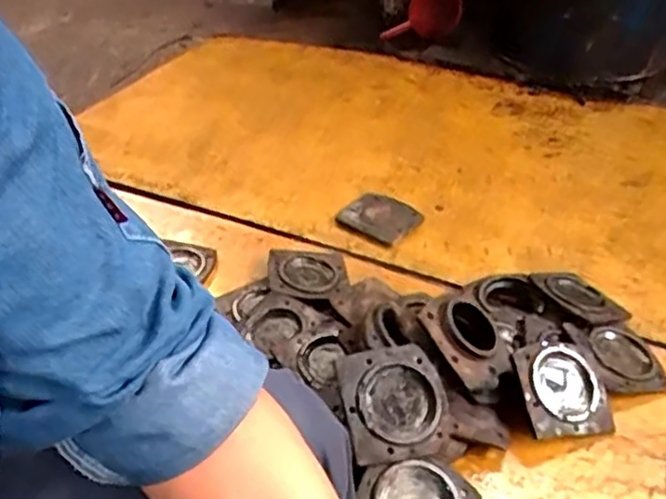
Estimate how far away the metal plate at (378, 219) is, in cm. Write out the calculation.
Edges: (335, 217), (423, 219)
Actual span ~ 20.5 cm
Span in pixels = sqrt((423 - 335)**2 + (219 - 217)**2) = 88 px
Focal length ~ 680 px
Depth = focal length * actual span / span in pixels = 680 * 20.5 / 88 = 158.4 cm
